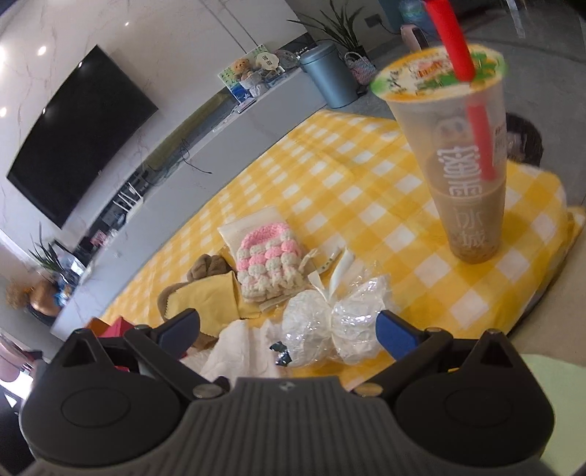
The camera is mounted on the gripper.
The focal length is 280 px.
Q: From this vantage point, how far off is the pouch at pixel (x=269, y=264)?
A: 0.286m
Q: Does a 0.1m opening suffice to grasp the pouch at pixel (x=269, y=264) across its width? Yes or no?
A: yes
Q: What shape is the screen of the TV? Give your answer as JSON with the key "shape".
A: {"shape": "rectangular"}
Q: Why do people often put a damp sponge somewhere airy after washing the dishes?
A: Letting it dry out helps keep germs and bad smells from building up.
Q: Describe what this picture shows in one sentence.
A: A black two-fingered gripper reaches over a table with a yellow and white checked cloth, which holds a drink cup with a red straw and several soft, puffy or crumpled items, in a room with a TV and a long grey cabinet.
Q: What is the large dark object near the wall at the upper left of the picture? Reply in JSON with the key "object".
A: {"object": "television"}
